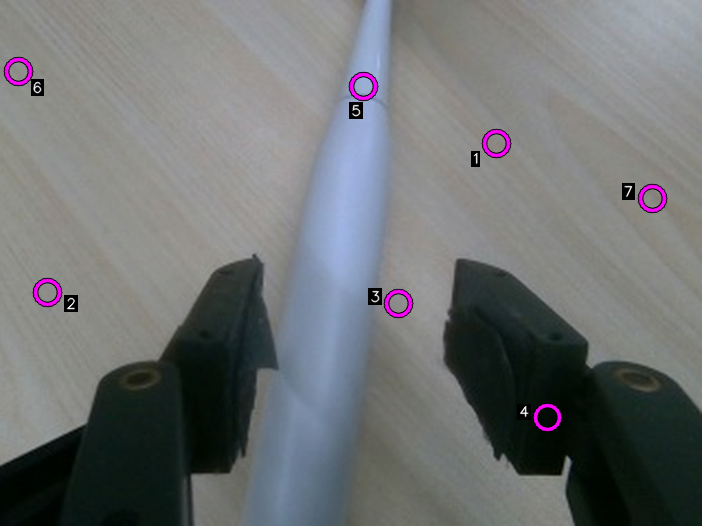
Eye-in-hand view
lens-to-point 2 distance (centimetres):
14.0
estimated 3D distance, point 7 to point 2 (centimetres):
19.7
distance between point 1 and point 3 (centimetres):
6.5
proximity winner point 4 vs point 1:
point 4
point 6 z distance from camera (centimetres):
15.8
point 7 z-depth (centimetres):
16.4
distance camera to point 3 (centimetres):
14.9
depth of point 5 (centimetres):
16.0
